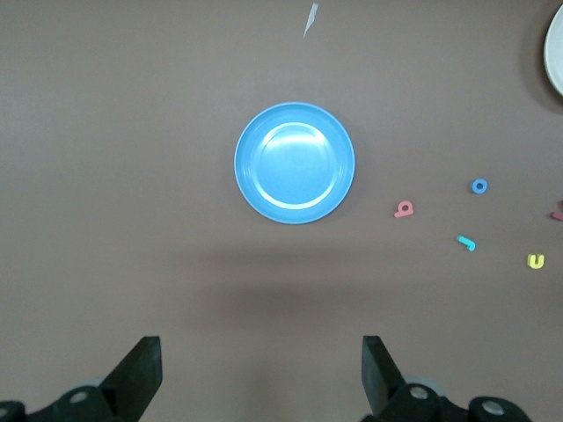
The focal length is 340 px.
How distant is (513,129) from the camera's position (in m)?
0.56

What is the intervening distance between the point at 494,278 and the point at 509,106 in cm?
29.3

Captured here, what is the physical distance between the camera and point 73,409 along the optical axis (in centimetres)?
9.8

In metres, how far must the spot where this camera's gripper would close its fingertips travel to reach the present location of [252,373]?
0.53

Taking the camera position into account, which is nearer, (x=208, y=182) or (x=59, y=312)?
(x=208, y=182)

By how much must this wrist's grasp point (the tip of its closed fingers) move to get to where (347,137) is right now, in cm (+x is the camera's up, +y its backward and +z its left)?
(18.6, -38.1, -11.1)

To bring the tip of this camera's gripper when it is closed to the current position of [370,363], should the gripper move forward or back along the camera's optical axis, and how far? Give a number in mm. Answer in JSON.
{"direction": "back", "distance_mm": 31}

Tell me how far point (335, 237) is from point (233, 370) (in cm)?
31.4

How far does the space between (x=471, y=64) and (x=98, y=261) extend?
72.6 cm

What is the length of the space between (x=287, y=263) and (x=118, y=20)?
49.7cm

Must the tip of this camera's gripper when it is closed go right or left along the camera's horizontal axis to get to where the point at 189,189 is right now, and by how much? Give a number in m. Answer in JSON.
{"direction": "left", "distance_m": 0.154}

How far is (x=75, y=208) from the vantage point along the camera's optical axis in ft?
1.98

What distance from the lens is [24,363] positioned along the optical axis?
646 mm

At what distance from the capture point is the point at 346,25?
21.58 inches

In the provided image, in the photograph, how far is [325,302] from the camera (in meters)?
0.61

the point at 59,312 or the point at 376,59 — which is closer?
the point at 376,59

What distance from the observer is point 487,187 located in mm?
576

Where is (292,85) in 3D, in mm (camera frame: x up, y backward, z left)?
(214, -565, -14)

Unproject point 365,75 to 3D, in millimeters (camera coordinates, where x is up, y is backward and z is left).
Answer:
(230, -558, -134)

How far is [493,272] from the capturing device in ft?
1.95

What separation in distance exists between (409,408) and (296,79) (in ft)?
1.78

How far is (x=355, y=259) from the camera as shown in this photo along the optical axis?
1.968ft

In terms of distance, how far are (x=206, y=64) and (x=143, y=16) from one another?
128 millimetres

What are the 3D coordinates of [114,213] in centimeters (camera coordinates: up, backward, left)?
(0.3, -60.3, 30.1)

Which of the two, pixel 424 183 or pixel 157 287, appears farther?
pixel 157 287
